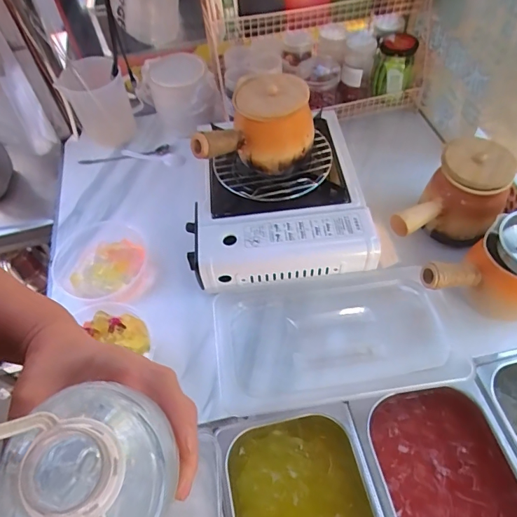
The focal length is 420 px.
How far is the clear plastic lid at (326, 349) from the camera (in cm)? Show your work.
Edges: (219, 398), (468, 362)
Actual size ≈ 34.6 cm
Size in pixels = √((468 − 219)² + (398 − 362)²) = 252 px
Distance from the camera = focal length × actual size / size in pixels = 420 × 34.6 / 252 = 57.7 cm
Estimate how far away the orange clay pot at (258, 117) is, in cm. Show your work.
Edges: (191, 138), (314, 137)
Actual size ≈ 17.6 cm
Size in pixels = √((314 − 191)² + (138 − 137)²) = 123 px
Distance from the camera = focal length × actual size / size in pixels = 420 × 17.6 / 123 = 60.1 cm
